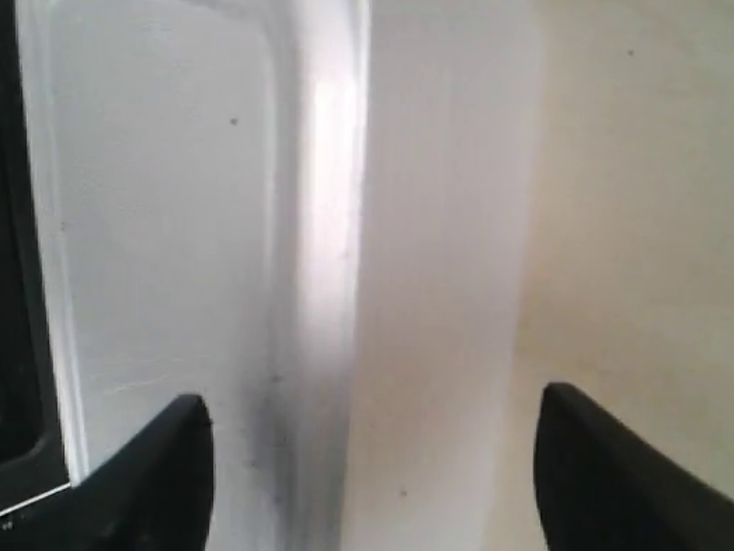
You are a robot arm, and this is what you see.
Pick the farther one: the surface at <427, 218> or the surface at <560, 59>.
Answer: the surface at <427, 218>
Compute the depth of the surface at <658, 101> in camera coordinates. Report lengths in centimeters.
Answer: 12.0 cm
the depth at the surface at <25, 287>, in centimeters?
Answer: 33.6 cm
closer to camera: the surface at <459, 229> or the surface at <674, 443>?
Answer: the surface at <674, 443>
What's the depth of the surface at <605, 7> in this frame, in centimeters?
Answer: 12.4 cm
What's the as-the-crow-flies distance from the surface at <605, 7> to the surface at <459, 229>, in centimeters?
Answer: 5.4 cm
